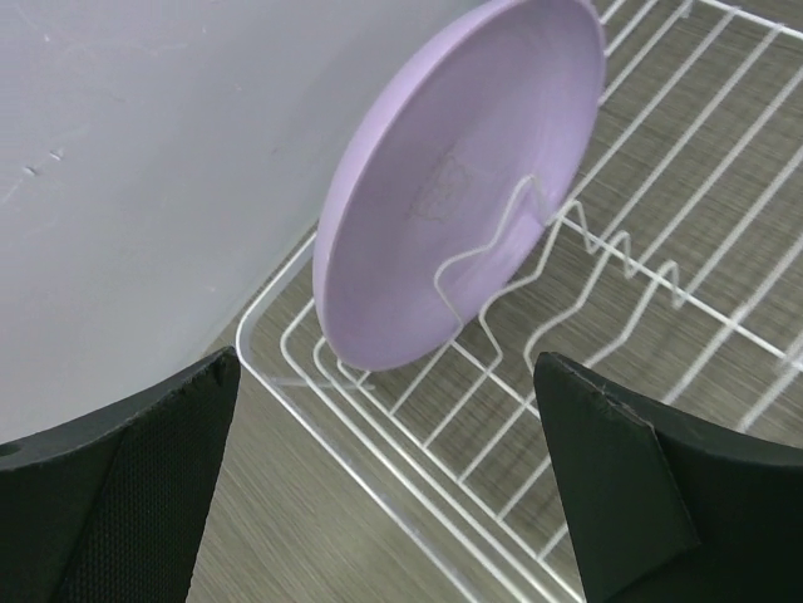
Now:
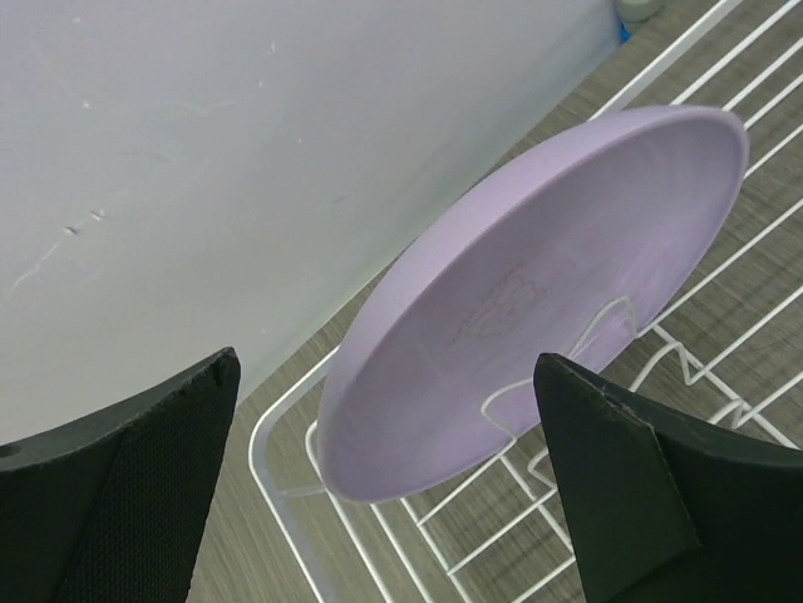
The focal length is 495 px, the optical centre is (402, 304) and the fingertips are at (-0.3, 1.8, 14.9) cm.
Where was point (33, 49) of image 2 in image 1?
out of view
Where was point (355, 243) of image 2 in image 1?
[291, 194]
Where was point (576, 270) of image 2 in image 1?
[495, 153]
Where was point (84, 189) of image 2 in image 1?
[45, 126]
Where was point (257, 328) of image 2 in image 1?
[207, 286]
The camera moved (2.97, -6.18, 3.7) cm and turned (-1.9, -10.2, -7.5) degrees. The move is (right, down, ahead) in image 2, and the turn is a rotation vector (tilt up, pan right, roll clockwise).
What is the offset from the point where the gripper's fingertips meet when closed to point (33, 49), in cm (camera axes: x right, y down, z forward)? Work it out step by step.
Same point in image 1: out of view, so can't triangulate
Estimated depth ≈ 18.2 cm
Right of the camera ≈ -13.8 cm
Down from the camera ≈ -9.5 cm
From the fingertips = (right, down, depth) - fingertips = (-13.8, -9.5, 18.2) - (-0.3, 1.8, 14.9) = (-13.5, -11.3, 3.3) cm
Would the fingertips close on that exact spot? no
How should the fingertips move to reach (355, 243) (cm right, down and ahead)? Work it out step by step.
Same point in image 1: (291, 194)
Lens distortion: small
Corrected for the turn = (291, 194) rotated by (1.9, 10.2, 7.5) degrees = (396, 171)
Disparity in y = 171 - 243 = -72 px
Pixels from centre = 171 - 304 = -133 px
Depth = (focal length · move down - pixels from centre · move ahead) / disparity = (495 · (-6.18) - (-133) · 3.7) / (-72) = (-3059.1 - (-492.1)) / (-72) = -2567 / (-72) = 35.7 cm
Right of the camera = (x - centre x) · depth / focal length = (355 - 402) · 35.7 / 495 = -3.4 cm
Down from the camera = (y - centre y) · depth / focal length = (243 - 304) · 35.7 / 495 = -4.4 cm
From the fingertips = (right, down, depth) - fingertips = (-3.4, -4.4, 35.7) - (-0.3, 1.8, 14.9) = (-3.1, -6.2, 20.8) cm
Would the fingertips close on that exact spot? no
